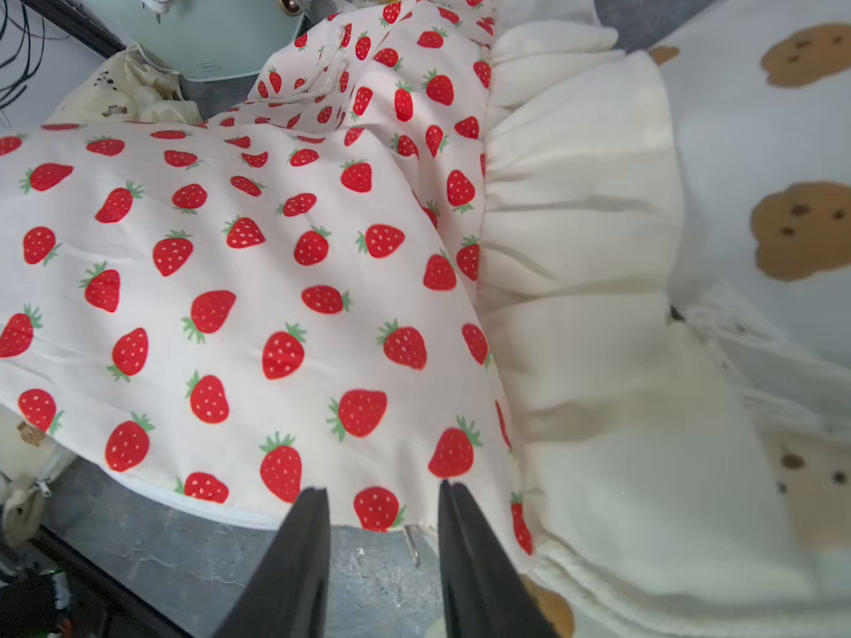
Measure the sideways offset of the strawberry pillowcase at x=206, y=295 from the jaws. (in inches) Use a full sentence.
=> The sideways correction needed to align the end effector with the strawberry pillowcase at x=206, y=295 is 3.1 inches left.
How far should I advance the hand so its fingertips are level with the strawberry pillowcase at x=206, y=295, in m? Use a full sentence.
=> The remaining forward travel before the fingers are even with the strawberry pillowcase at x=206, y=295 is 0.093 metres.
